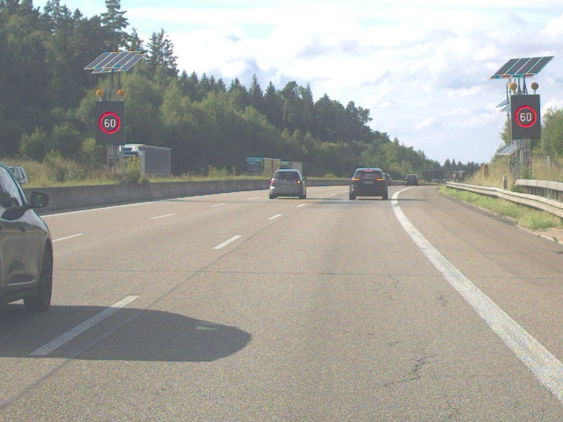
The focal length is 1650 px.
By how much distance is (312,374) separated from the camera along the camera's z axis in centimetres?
1237

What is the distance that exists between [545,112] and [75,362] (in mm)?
65264

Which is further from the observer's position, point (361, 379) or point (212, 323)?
point (212, 323)

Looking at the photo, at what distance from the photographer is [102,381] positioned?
11847 millimetres

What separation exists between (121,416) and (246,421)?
0.75 m

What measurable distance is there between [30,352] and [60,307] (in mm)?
4341

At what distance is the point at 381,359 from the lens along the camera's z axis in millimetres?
13333

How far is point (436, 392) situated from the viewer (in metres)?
11.3

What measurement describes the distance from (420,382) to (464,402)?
872 mm

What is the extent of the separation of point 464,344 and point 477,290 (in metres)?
6.21

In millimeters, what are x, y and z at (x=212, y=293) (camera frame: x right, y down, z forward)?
(-833, 983, 19938)

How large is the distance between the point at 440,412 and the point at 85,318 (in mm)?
7145

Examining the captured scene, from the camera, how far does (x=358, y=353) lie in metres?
13.7

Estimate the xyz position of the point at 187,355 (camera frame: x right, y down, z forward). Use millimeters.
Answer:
(-765, 1172, 13581)

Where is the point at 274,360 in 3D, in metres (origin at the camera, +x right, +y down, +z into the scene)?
(-0.06, 1.19, 13.29)

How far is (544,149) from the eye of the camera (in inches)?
3045

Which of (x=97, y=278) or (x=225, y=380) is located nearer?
(x=225, y=380)

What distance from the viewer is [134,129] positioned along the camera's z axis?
259 ft

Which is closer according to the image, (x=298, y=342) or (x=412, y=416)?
(x=412, y=416)

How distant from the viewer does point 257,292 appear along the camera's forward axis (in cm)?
2015

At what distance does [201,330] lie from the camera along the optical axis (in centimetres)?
1565

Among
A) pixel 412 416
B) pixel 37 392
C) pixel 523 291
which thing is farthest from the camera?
pixel 523 291

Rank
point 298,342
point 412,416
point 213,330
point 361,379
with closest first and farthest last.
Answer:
point 412,416
point 361,379
point 298,342
point 213,330
